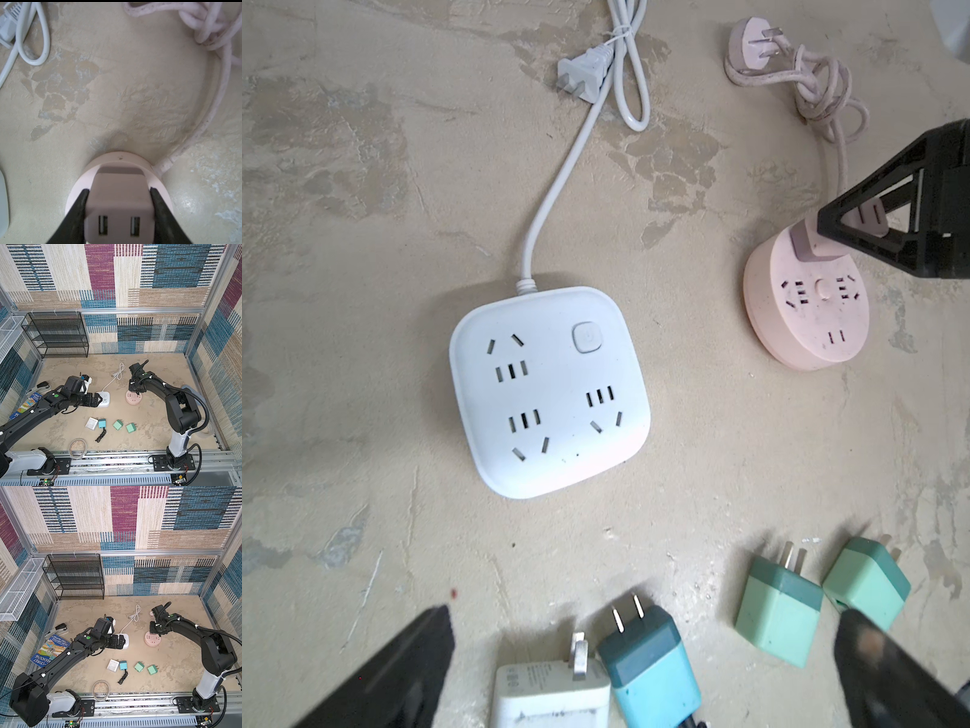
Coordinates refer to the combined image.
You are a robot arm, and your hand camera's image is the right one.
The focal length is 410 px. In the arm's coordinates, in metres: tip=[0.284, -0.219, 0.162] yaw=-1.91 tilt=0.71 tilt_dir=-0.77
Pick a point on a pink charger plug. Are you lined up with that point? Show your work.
Pink charger plug: pixel (811, 244)
Going straight down, the gripper lands at: (549, 490)
Offset right in the image: about 0.167 m
Offset up in the image: about 0.149 m
Image right, in the arm's axes = (cos(yaw), sin(yaw)) = (cos(-1.91), sin(-1.91)) = (-0.333, -0.943)
Image up, in the arm's axes = (-sin(yaw), cos(yaw)) = (0.943, -0.333)
Move = offset right * image right + offset up * image up = 0.167 * (-0.333, -0.943) + 0.149 * (0.943, -0.333) = (0.085, -0.207) m
New position = tip + move = (0.284, -0.219) + (0.085, -0.207) = (0.369, -0.426) m
Length of the move = sqrt(0.085^2 + (-0.207)^2) = 0.224 m
Lined up (within 0.02 m)? 0.224 >= 0.02, so no
